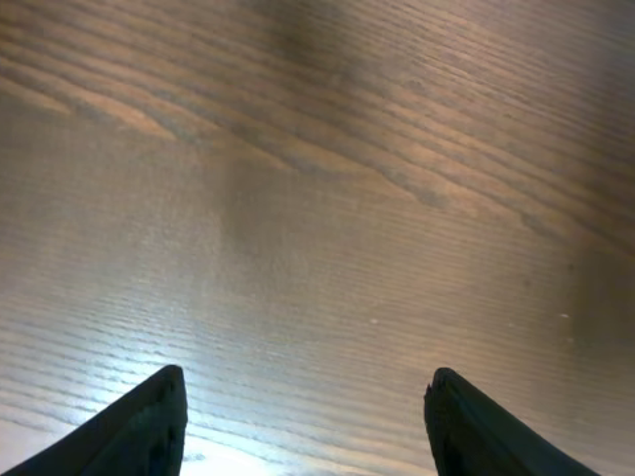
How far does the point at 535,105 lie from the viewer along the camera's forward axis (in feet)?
1.051

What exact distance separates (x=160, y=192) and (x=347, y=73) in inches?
5.68

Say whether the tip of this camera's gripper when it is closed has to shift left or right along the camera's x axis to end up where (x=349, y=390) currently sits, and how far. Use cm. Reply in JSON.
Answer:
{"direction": "right", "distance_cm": 2.6}

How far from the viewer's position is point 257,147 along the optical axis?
271mm

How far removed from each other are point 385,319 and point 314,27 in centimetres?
19.9

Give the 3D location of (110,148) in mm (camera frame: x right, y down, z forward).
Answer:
(-124, -53, 251)

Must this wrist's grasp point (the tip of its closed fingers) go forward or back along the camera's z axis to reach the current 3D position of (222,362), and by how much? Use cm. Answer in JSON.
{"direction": "forward", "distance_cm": 16.7}

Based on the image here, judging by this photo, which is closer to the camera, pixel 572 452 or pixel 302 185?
pixel 302 185

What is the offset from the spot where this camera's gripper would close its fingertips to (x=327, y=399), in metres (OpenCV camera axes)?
(0.011, 0.071, 0.182)

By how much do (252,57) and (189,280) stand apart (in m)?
0.147

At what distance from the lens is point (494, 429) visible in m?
0.067

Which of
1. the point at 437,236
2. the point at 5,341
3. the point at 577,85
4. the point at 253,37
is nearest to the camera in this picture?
the point at 5,341

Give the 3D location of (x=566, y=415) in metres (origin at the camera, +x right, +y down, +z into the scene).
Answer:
(0.182, 0.130, 0.318)

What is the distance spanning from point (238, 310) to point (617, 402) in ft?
0.958

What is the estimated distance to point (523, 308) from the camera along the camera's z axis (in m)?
0.312

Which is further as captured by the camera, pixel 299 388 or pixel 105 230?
pixel 299 388

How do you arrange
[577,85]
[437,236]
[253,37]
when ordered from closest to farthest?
[253,37], [437,236], [577,85]

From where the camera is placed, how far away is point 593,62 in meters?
0.334

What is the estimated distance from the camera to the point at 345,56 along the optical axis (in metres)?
0.287

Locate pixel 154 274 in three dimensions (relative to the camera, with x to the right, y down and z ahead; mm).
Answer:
(-98, 22, 254)

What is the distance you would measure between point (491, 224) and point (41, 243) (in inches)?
11.44

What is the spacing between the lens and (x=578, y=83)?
33.0 cm

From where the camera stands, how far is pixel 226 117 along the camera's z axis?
0.267m

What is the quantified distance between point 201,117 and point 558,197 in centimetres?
26.1

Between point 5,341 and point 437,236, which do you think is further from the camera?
point 437,236

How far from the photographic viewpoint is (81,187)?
0.808 ft

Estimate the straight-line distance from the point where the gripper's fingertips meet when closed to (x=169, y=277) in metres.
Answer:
0.183
